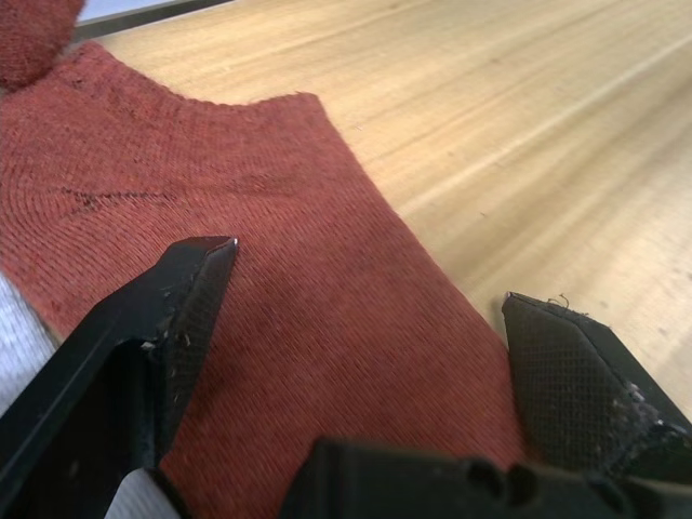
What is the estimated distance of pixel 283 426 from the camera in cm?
8.5

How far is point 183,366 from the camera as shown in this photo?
0.070m

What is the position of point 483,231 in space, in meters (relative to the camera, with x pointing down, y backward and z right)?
(-0.009, -0.128, 0.042)

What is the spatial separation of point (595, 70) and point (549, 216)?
0.085 metres

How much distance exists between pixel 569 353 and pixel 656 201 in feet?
0.304

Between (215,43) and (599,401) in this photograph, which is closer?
(599,401)

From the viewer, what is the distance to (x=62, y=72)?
122 millimetres

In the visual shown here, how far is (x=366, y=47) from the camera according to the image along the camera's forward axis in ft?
0.565

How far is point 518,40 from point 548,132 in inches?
2.18

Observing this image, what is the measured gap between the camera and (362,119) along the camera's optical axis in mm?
149

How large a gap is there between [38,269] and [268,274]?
0.050 meters

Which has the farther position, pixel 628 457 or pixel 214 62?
pixel 214 62

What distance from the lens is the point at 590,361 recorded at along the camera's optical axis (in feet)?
0.241

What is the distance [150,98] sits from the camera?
0.127 meters

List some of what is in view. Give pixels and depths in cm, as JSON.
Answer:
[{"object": "red sock", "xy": [323, 216], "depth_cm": 11.4}]

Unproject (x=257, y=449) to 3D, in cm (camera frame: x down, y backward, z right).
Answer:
(3.7, -8.2, -1.7)

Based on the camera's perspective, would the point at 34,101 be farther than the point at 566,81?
No

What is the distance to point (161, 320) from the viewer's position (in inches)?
2.49
